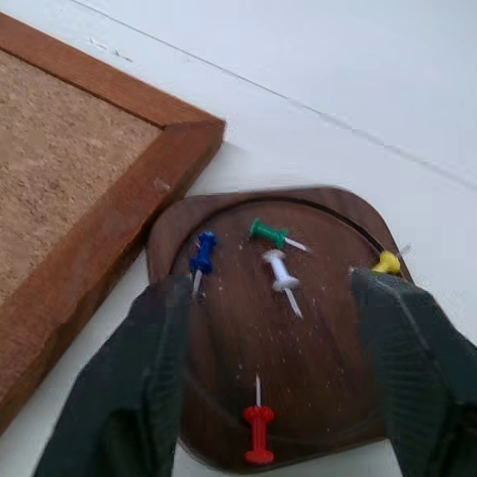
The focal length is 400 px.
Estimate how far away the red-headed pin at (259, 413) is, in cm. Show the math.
True span ≈ 2.2 cm
Edge pixels: (259, 378), (259, 464)
Span in the image = 464 − 378 = 86 px
Depth = focal length × true span ÷ span in the image = 400 × 2.2 ÷ 86 = 10.2 cm
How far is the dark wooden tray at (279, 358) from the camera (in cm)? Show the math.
True span ≈ 8.7 cm
Edge pixels: (267, 192), (288, 464)
Span in the image = √((288 − 267)² + (464 − 192)²) = 273 px
Depth = focal length × true span ÷ span in the image = 400 × 8.7 ÷ 273 = 12.7 cm
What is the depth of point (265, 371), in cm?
11.3
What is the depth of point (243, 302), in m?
0.123
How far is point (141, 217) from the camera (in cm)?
12.6
